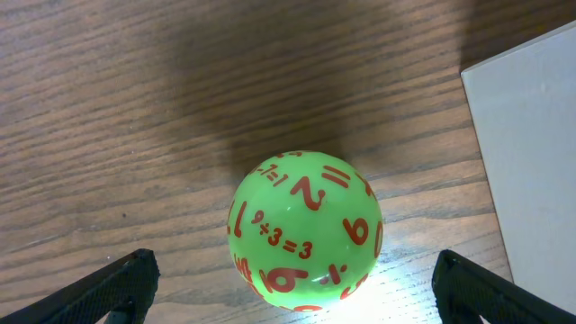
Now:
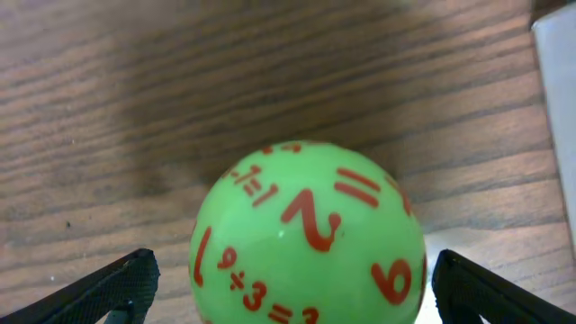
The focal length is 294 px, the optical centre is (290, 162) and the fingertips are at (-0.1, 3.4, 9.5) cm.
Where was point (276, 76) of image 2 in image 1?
[284, 106]
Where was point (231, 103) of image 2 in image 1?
[250, 125]
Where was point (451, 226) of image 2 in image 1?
[412, 216]
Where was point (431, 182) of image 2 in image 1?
[396, 183]
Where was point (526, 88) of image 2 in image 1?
[461, 116]
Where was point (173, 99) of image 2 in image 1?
[208, 121]
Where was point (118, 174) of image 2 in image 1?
[164, 176]
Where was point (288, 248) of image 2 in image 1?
[294, 208]
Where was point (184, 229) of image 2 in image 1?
[212, 218]
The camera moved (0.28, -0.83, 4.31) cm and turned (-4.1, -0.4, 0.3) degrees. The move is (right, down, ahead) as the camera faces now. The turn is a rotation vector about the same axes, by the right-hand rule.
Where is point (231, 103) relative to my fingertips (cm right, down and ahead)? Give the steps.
In image 1: (250, 125)
Lens distortion: small
With the camera's turn undone = (250, 125) rotated by (4.1, 0.4, -0.3) degrees = (251, 104)
Shift in x = 251 - 231 = 20 px
Pixels from centre = 251 - 290 = -39 px
Depth = (focal length · move right - pixels from centre · move ahead) / shift = (294 · 0.28 - (-39) · 4.31) / 20 = (82.32 - (-168.09)) / 20 = 250.41 / 20 = 12.5 cm
Right of the camera = (x - centre x) · depth / focal length = (231 - 290) · 12.5 / 294 = -2.5 cm
Down from the camera = (y - centre y) · depth / focal length = (103 - 162) · 12.5 / 294 = -2.5 cm
Offset = (right, down, depth) - fingertips = (-2.5, -2.5, 12.5) - (-0.1, 3.4, 9.5) = (-2.4, -5.9, 3.0) cm
Between the fingers? no
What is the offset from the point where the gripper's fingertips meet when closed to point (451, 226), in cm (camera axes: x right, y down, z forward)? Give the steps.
In image 1: (412, 216)
Lens distortion: small
With the camera's turn undone = (412, 216) rotated by (4.1, 0.4, -0.3) degrees = (413, 194)
Shift in x = 413 - 451 = -38 px
Pixels from centre = 413 - 290 = 123 px
Depth = (focal length · move right - pixels from centre · move ahead) / shift = (294 · 0.28 - 123 · 4.31) / (-38) = (82.32 - 530.13) / (-38) = -447.81 / (-38) = 11.8 cm
Right of the camera = (x - centre x) · depth / focal length = (451 - 290) · 11.8 / 294 = 6.5 cm
Down from the camera = (y - centre y) · depth / focal length = (226 - 162) · 11.8 / 294 = 2.6 cm
Offset = (right, down, depth) - fingertips = (6.5, 2.6, 11.8) - (-0.1, 3.4, 9.5) = (6.6, -0.8, 2.3) cm
Between the fingers? no
